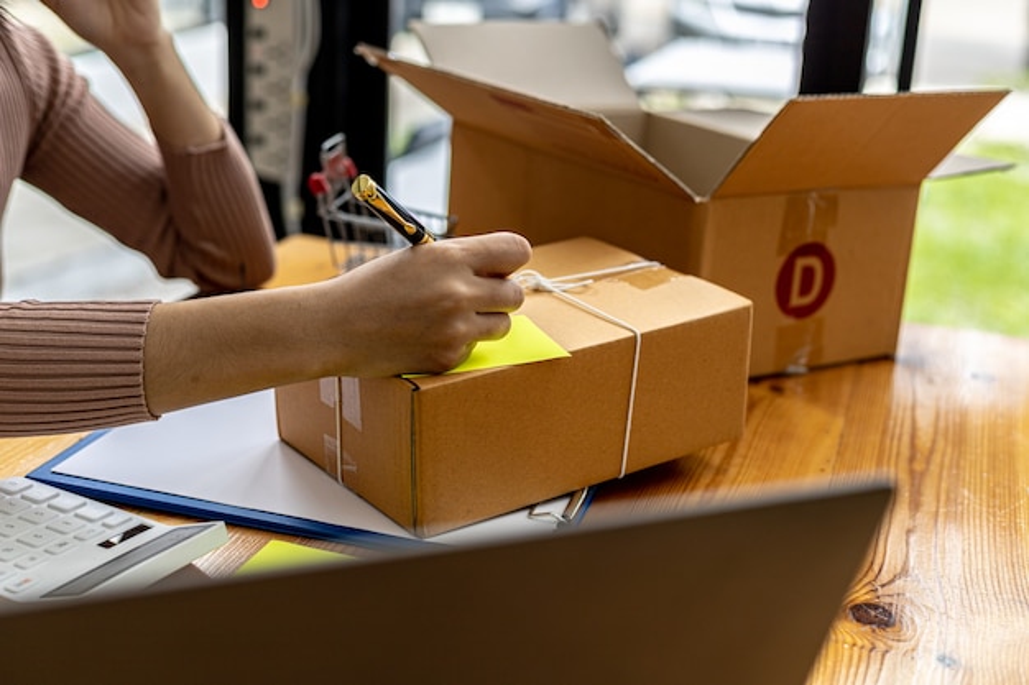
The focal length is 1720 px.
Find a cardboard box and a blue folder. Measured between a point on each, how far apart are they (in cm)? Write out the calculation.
Cardboard box: at (694, 179), depth ≈ 128.3 cm
Blue folder: at (250, 480), depth ≈ 100.7 cm
Difference across the image ≈ 35.2 cm
Depth difference = 128.3 − 100.7 = 27.6 cm
Straight-line distance = √(difference across the image² + depth difference²) = √(35.2² + 27.6²) = 44.7 cm
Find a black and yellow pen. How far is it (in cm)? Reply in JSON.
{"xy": [390, 211], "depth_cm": 92.5}
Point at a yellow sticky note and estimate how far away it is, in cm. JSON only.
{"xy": [513, 347], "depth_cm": 95.7}
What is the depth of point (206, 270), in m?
1.329
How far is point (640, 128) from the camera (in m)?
1.336
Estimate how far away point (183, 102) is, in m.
1.273
